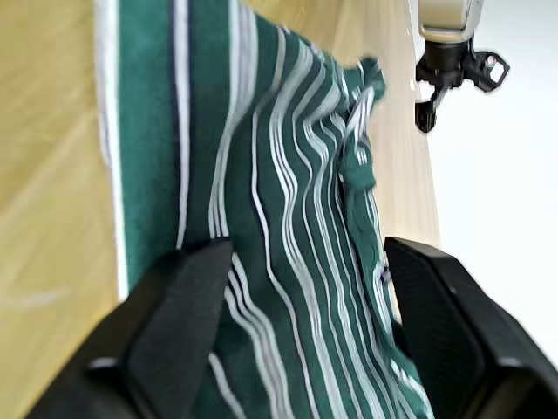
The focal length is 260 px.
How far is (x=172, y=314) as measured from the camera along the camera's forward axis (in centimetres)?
6.1

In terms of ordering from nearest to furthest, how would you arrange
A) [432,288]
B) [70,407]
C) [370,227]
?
[70,407], [432,288], [370,227]

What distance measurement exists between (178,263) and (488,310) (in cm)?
7.3

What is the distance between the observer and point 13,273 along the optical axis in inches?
2.99

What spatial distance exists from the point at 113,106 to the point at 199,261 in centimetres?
5.1

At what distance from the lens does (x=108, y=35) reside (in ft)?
0.232

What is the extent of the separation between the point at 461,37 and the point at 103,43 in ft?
1.226

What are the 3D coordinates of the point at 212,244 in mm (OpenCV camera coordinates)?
(-22, 6, 79)

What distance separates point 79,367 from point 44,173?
0.069 m

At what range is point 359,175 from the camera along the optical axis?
0.758 ft

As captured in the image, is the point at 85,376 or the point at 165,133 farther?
the point at 165,133

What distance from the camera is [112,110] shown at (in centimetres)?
7.7

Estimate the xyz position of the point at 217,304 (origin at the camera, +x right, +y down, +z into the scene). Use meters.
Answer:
(-0.021, 0.025, 0.085)

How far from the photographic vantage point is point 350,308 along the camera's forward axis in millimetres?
207

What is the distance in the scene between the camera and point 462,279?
6.4 centimetres

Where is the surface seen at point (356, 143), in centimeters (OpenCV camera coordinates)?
(6.2, -7.0, 22.9)

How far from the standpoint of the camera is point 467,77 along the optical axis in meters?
0.346

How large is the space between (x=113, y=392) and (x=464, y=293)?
75mm

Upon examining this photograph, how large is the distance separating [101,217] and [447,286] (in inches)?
4.26

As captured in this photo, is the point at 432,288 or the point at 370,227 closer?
the point at 432,288

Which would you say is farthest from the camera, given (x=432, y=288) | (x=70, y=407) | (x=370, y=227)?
(x=370, y=227)

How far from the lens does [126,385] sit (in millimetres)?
48
